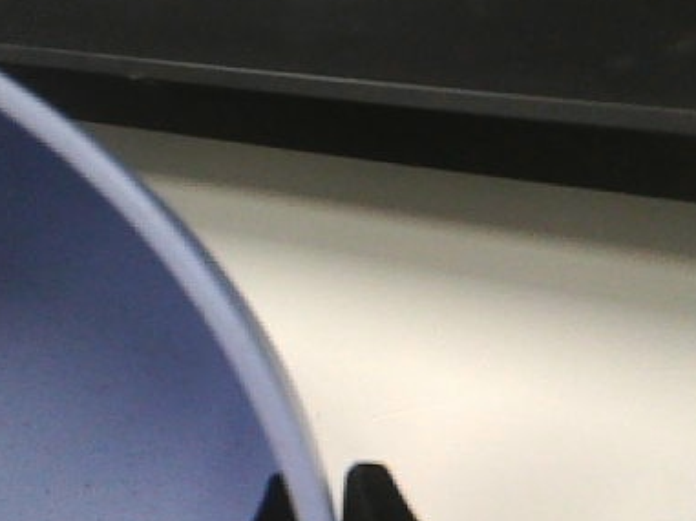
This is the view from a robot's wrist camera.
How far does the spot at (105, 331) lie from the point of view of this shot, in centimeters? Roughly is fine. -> about 15 cm
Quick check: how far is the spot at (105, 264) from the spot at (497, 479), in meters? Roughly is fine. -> about 0.27 m
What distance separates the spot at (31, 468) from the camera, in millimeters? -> about 156 mm
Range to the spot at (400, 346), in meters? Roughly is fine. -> about 0.38 m
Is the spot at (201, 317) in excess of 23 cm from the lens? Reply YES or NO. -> NO
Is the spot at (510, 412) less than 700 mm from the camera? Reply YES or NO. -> YES
